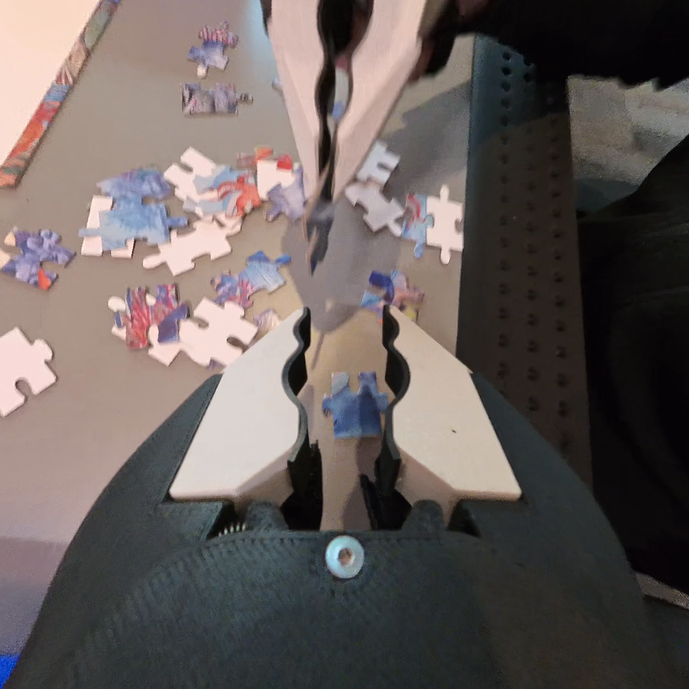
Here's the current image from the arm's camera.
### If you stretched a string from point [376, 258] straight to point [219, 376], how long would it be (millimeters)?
194mm

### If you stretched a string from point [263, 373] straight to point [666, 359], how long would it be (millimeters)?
251mm

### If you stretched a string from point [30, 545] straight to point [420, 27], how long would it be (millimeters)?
323mm

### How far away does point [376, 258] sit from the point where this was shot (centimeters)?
25.8cm

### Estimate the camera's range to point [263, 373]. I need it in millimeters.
94mm

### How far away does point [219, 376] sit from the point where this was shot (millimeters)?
93mm

